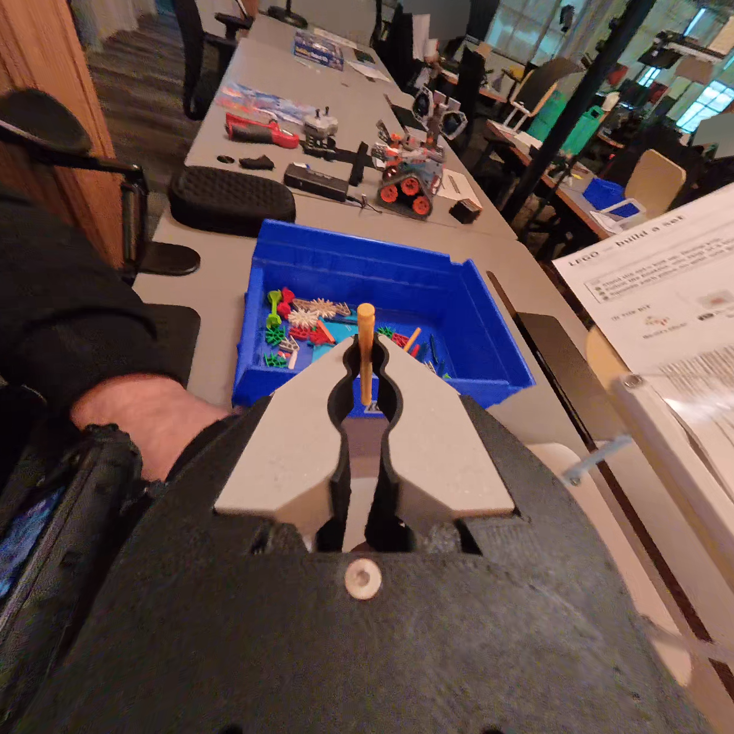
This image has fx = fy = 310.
Question: Say whether point 571,228 sits closer to the lens than the yellow-orange rod at 365,322 does.
Answer: No

Question: Say whether point 112,289 sits closer to the lens than point 91,558 does.
Answer: No

Question: Say whether point 36,362 sits closer to the lens than point 684,202 does.
Answer: Yes

Question: Say whether point 525,374 sits closer to the lens than point 280,523 does.
Answer: No

Question: How far from the yellow-orange rod at 365,322 is point 91,558 in cm?
Answer: 14.4 cm

